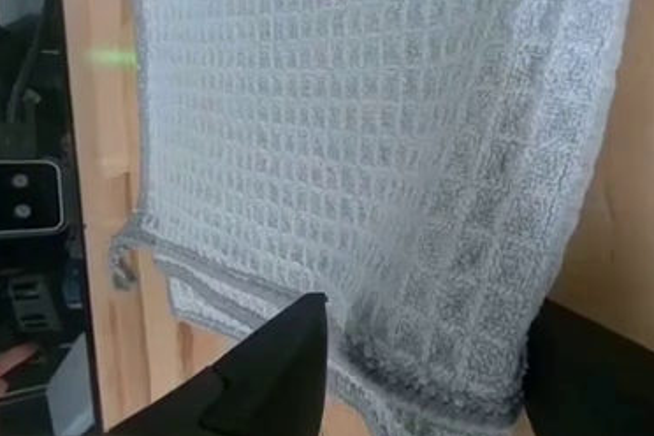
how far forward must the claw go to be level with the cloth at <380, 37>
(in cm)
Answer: 4.7 cm
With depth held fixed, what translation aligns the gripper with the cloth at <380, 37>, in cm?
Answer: 0.8 cm left and 4.8 cm up
